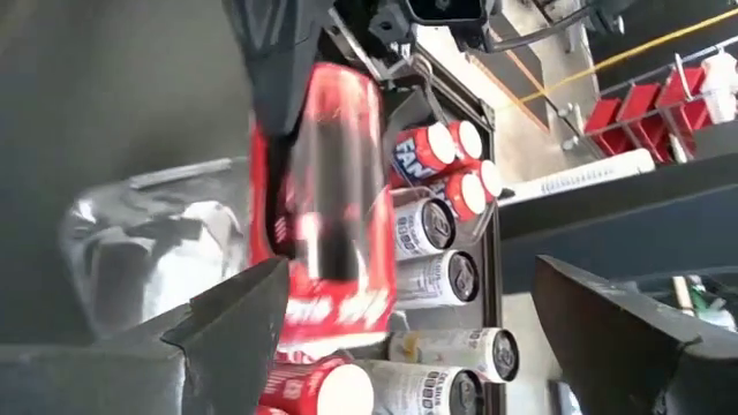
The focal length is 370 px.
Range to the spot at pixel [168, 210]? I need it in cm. ~36.0 centimetres
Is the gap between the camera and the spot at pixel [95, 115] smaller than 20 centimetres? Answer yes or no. no
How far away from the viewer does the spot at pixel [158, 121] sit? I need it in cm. ~37.3 centimetres
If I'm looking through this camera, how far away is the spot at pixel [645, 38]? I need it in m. ~3.816 metres
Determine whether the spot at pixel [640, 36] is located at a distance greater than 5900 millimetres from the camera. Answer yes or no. no
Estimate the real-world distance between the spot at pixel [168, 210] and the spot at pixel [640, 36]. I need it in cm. ~492.0 centimetres
